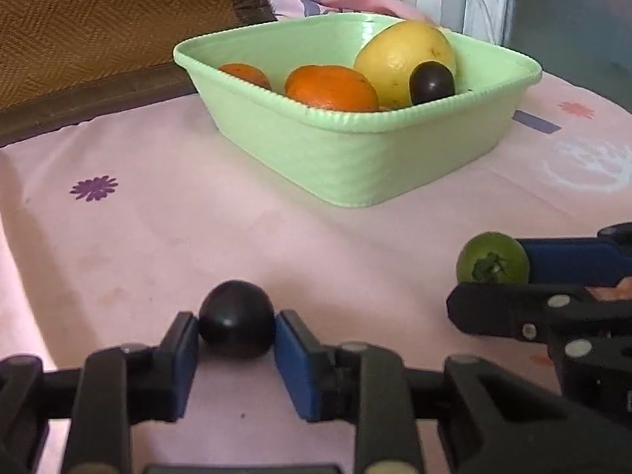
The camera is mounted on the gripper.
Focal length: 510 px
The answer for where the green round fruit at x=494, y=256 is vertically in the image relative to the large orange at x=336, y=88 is down.
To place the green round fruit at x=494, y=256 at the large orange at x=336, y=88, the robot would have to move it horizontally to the left in the image.
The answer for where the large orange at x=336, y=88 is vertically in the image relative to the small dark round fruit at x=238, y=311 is up.
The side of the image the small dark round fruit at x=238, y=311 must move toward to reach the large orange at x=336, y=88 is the right.
